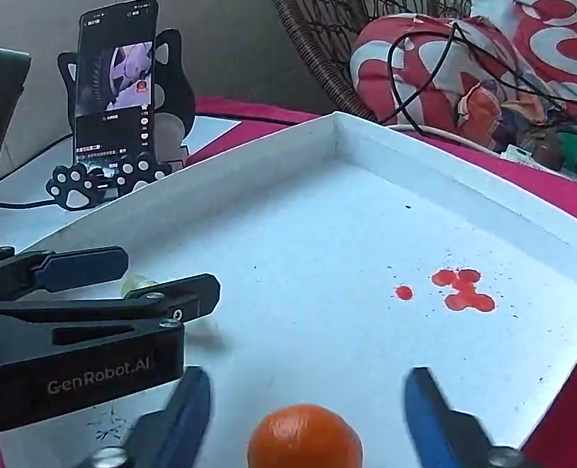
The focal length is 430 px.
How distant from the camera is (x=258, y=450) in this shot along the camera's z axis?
0.13 meters

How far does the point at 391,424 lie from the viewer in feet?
0.56

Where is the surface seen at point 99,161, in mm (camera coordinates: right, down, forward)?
(-152, -59, 315)

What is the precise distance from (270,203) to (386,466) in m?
0.21

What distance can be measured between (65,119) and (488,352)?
0.51m

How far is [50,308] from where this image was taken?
0.12 meters

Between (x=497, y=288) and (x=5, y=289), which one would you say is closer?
(x=5, y=289)

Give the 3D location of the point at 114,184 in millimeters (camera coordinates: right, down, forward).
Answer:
(-133, -39, 305)

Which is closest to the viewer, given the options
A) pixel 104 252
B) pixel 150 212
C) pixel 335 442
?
pixel 335 442

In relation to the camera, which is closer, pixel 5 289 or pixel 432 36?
pixel 5 289

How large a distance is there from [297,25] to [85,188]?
0.29m

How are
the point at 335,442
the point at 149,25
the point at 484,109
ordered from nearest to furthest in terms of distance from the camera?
the point at 335,442 → the point at 149,25 → the point at 484,109

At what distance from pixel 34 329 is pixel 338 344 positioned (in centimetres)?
14.6

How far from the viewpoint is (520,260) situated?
246mm

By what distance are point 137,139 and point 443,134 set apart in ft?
0.93

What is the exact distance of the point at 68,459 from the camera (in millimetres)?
160

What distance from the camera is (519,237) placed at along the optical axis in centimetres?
25.0

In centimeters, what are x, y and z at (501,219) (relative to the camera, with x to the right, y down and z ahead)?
(14.2, -1.1, 26.0)

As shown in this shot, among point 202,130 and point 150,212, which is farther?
point 202,130

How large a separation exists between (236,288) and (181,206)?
0.08m

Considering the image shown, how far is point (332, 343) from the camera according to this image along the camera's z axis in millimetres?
210

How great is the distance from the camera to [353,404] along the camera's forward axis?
7.11 inches

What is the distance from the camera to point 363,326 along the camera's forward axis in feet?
0.71
